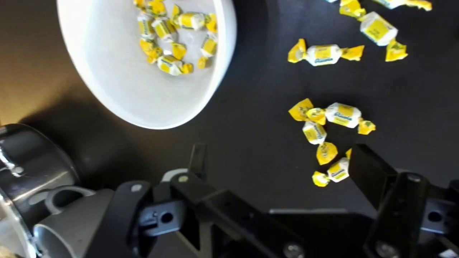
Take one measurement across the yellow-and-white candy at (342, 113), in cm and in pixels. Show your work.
Physical span ~ 1.7 cm
Edge pixels: (339, 124), (345, 104)
Apparent span = sqrt((345 - 339)**2 + (124 - 104)**2) = 21 px
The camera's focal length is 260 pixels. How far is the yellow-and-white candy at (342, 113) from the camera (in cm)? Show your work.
Depth = focal length * physical span / apparent span = 260 * 1.7 / 21 = 21.0 cm
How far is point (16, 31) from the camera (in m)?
0.39
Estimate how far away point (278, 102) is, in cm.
25.8
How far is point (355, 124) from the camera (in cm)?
22.3
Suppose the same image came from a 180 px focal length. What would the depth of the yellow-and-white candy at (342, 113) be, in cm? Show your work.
Depth = focal length * physical span / apparent span = 180 * 1.7 / 21 = 14.6 cm
